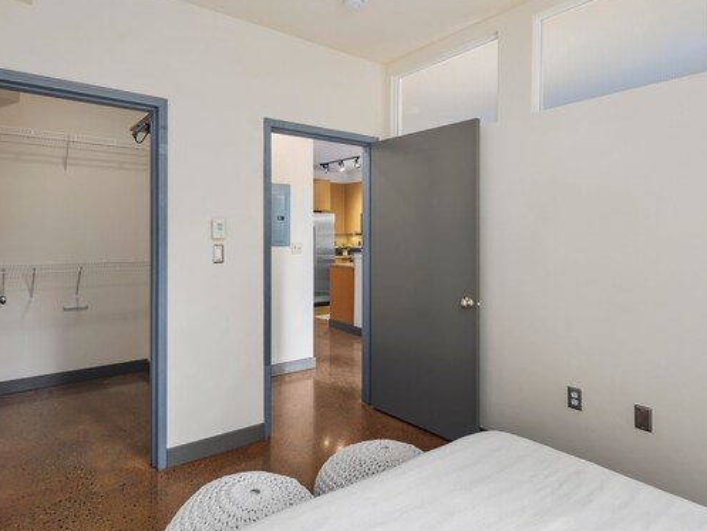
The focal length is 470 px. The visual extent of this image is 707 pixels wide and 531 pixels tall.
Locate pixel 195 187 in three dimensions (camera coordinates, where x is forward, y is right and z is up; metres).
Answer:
(2.66, -0.92, 0.45)

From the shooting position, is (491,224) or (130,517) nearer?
(130,517)

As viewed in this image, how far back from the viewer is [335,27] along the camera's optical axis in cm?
299

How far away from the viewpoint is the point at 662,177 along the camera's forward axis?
2.28m

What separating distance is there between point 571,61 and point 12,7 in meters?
2.84

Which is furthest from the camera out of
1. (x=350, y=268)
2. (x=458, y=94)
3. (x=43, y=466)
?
(x=350, y=268)

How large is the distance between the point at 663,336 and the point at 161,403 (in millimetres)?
2567

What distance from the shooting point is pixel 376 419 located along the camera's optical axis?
11.3 ft

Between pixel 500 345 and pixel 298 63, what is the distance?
2246 mm

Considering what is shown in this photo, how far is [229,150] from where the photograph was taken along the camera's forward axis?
2799 millimetres

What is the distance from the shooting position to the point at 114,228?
4204 millimetres

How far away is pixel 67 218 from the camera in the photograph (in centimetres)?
392

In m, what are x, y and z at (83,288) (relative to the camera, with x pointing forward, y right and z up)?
(4.05, -2.46, -0.21)

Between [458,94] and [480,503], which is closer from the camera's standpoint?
[480,503]

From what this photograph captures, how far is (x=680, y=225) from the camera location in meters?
2.23

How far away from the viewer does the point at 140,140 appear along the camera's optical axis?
13.9 feet

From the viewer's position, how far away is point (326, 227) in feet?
27.1

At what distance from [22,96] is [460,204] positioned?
3544mm

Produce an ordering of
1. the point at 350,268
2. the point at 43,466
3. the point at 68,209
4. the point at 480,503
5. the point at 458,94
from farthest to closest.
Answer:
1. the point at 350,268
2. the point at 68,209
3. the point at 458,94
4. the point at 43,466
5. the point at 480,503

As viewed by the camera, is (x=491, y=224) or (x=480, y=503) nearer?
(x=480, y=503)

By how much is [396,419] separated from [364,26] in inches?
106

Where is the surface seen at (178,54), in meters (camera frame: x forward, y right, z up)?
(2.60, -1.00, 1.20)

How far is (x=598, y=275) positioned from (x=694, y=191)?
548mm
